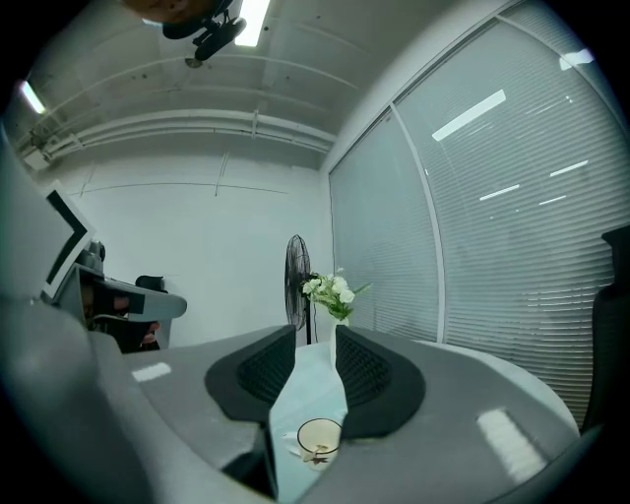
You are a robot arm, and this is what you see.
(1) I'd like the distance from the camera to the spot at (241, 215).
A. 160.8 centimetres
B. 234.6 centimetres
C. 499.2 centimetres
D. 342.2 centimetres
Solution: A
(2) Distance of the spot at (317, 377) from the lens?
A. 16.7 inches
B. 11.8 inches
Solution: A
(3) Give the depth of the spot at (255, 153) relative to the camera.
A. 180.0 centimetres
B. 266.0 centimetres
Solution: A
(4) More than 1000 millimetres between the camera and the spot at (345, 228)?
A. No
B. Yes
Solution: B
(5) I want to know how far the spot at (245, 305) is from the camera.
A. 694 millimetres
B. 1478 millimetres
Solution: B
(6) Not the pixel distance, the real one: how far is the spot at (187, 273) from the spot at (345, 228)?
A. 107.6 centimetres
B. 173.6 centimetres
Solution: B
